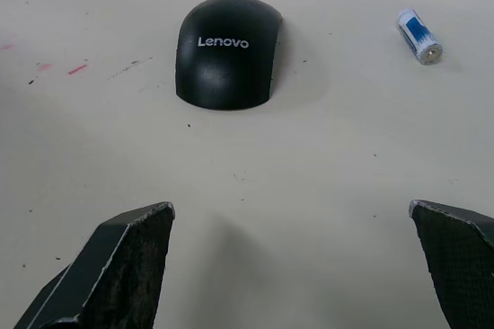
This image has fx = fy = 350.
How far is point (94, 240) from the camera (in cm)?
6.8
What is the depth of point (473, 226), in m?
0.07
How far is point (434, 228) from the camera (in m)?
0.09
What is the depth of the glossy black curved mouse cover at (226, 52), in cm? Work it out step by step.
Physical span ≈ 5.0 cm
Edge pixels: (177, 45), (272, 59)
Apparent span = sqrt((272 - 177)^2 + (59 - 45)^2) = 96 px
Distance = focal length * physical span / apparent span = 350 * 5.0 / 96 = 18.2 cm
